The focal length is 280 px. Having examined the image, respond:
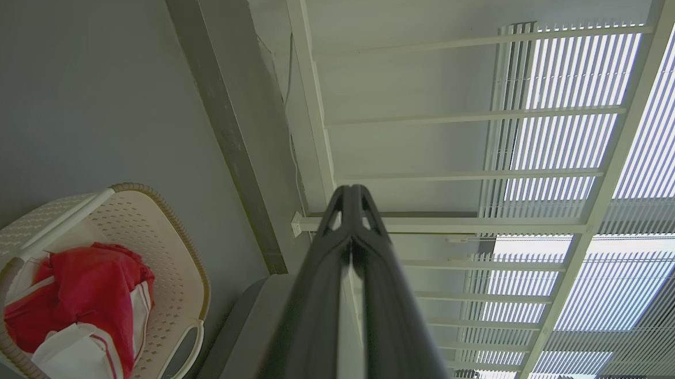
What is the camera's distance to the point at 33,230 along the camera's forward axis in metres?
0.27

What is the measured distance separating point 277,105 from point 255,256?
1.653 feet

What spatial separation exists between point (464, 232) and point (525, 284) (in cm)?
40.3

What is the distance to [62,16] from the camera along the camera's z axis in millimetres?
376

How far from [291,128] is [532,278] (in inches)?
42.89

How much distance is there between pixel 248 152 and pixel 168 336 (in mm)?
452

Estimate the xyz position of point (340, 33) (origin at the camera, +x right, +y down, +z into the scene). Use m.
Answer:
(0.010, -0.479, 0.835)

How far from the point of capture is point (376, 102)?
990mm

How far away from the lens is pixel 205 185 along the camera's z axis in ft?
2.26

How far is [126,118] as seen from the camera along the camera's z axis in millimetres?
484

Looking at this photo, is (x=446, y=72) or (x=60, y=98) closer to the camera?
(x=60, y=98)

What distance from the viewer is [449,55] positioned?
84.7 centimetres

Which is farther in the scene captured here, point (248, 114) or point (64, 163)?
point (248, 114)

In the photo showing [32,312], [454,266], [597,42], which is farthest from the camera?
[454,266]

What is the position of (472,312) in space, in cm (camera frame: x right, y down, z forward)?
(58.6, 53.4, 121.7)

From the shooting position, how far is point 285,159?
3.262ft

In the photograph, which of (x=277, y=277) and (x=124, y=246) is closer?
(x=124, y=246)

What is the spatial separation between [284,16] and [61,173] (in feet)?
2.20

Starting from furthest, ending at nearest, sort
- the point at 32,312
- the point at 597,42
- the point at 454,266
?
the point at 454,266 → the point at 597,42 → the point at 32,312

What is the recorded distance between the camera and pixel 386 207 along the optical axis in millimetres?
1153

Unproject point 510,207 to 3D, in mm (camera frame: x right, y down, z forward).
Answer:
(610, 64, 980)

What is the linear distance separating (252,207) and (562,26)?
102.6cm

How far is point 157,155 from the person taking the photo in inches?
21.67
